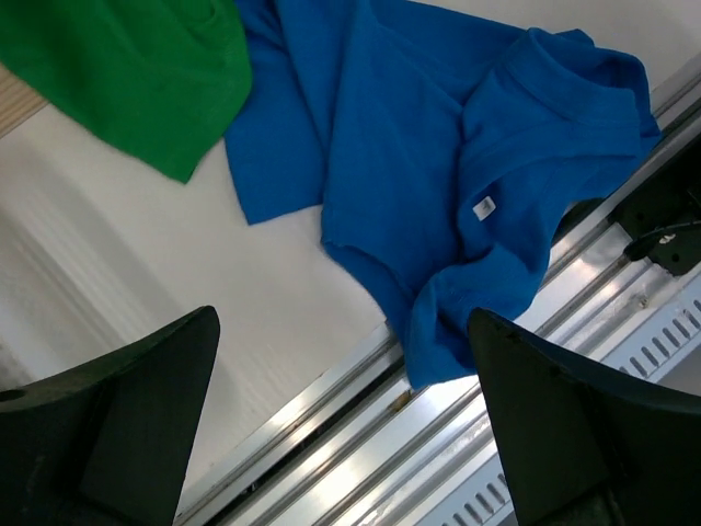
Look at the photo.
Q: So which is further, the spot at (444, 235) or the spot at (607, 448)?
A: spot at (444, 235)
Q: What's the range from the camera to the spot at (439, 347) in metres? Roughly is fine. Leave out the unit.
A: 0.27
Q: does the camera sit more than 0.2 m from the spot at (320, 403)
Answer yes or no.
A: yes
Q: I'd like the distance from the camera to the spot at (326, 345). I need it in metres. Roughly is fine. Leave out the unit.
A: 0.32
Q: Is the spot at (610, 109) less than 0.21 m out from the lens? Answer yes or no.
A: no
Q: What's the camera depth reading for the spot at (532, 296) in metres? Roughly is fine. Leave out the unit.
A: 0.27
